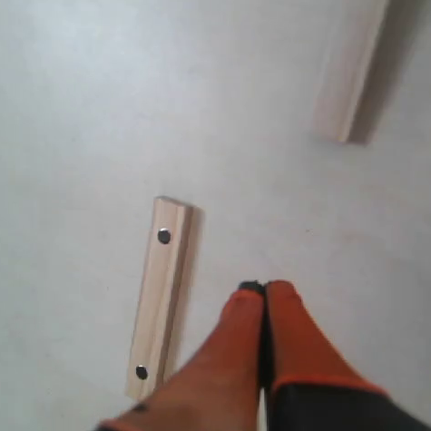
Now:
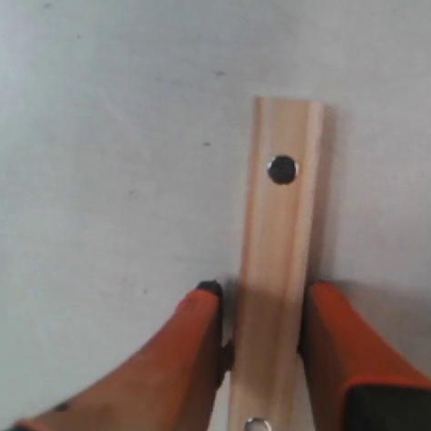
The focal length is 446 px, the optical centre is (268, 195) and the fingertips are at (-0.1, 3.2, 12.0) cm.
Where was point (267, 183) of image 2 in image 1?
[156, 242]
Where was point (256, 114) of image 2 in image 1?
[154, 206]
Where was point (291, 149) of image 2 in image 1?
[167, 226]
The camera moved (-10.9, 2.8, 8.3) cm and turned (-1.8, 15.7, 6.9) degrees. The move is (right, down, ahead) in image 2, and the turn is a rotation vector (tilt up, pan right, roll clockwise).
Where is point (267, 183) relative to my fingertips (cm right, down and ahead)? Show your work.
Match in image 1: (156, 242)
Lens distortion: small
Without the rotation = (156, 242) rotated by (1.8, -15.7, -6.9) degrees = (20, 255)
Parallax in x = 20 - 267 = -247 px
Pixels from centre = 20 - 268 = -248 px
Depth = (focal length * move right - pixels from centre * move ahead) / parallax = (446 * (-10.9) - (-248) * 8.3) / (-247) = (-4861.4 - (-2058.4)) / (-247) = -2803 / (-247) = 11.3 cm
Right of the camera = (x - centre x) * depth / focal length = (267 - 268) * 11.3 / 446 = 0.0 cm
Down from the camera = (y - centre y) * depth / focal length = (183 - 195) * 11.3 / 446 = -0.3 cm
From the fingertips = (right, down, depth) - fingertips = (0.0, -0.3, 11.3) - (-0.1, 3.2, 12.0) = (0.1, -3.5, -0.7) cm
Would the fingertips close on that exact spot? no
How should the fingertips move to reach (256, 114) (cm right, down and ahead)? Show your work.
Match in image 1: (154, 206)
Lens distortion: small
Without the rotation = (154, 206) rotated by (1.8, -15.7, -6.9) degrees = (12, 216)
Parallax in x = 12 - 256 = -244 px
Pixels from centre = 12 - 268 = -256 px
Depth = (focal length * move right - pixels from centre * move ahead) / parallax = (446 * (-10.9) - (-256) * 8.3) / (-244) = (-4861.4 - (-2124.8)) / (-244) = -2736.6 / (-244) = 11.2 cm
Right of the camera = (x - centre x) * depth / focal length = (256 - 268) * 11.2 / 446 = -0.3 cm
Down from the camera = (y - centre y) * depth / focal length = (114 - 195) * 11.2 / 446 = -2.0 cm
From the fingertips = (right, down, depth) - fingertips = (-0.3, -2.0, 11.2) - (-0.1, 3.2, 12.0) = (-0.2, -5.2, -0.8) cm
Would the fingertips close on that exact spot? no
